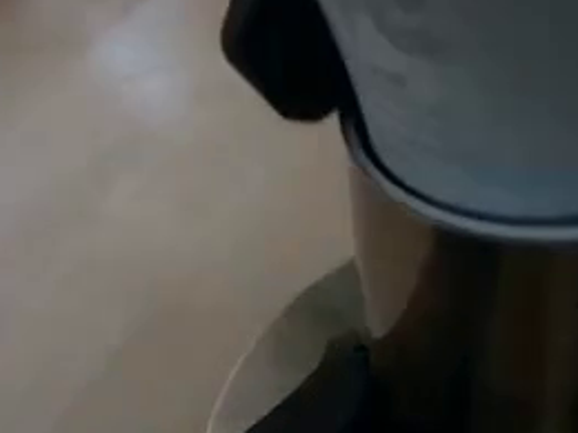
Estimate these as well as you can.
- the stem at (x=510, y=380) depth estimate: 3 inches
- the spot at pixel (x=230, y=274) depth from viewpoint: 7 inches
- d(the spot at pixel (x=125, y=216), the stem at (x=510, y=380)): 6 inches
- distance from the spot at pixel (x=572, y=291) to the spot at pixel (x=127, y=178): 6 inches
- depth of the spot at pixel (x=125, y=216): 8 inches
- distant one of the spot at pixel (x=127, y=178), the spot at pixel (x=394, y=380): the spot at pixel (x=127, y=178)
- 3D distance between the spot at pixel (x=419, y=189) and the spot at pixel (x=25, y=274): 6 inches
